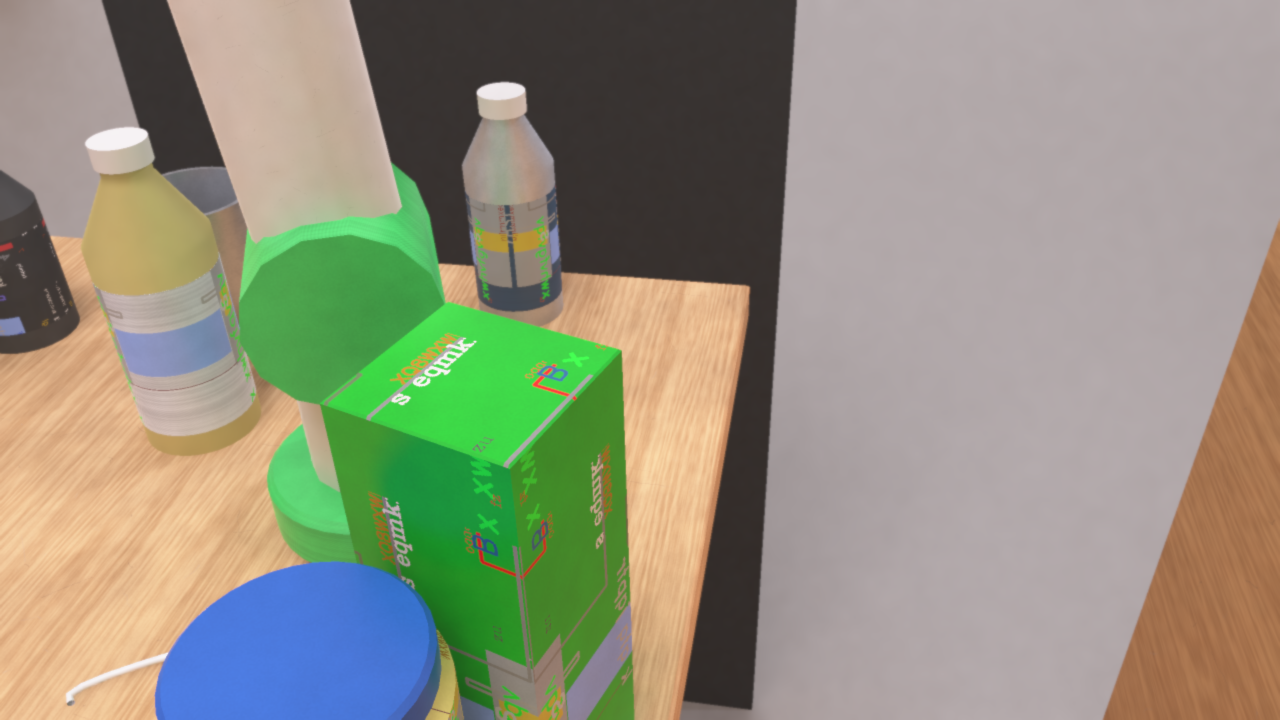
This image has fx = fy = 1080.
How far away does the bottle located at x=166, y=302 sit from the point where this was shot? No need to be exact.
577 mm, roughly.
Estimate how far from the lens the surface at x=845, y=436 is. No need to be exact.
2029 mm or so.
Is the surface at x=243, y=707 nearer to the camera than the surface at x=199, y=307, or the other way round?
I'd say the surface at x=243, y=707.
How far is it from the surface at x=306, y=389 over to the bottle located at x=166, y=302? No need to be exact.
approx 143 mm
